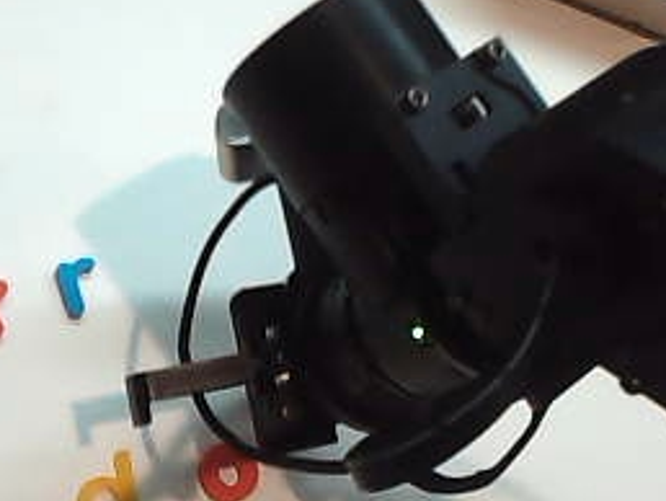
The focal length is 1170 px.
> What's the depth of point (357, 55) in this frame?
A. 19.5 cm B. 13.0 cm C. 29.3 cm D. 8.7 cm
C
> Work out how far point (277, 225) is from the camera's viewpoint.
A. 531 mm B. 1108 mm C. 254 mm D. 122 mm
A
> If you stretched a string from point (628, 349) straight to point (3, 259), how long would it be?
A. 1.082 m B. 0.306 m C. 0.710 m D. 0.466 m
B
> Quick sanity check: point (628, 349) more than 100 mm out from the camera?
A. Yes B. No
A
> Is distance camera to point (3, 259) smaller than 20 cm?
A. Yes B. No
B
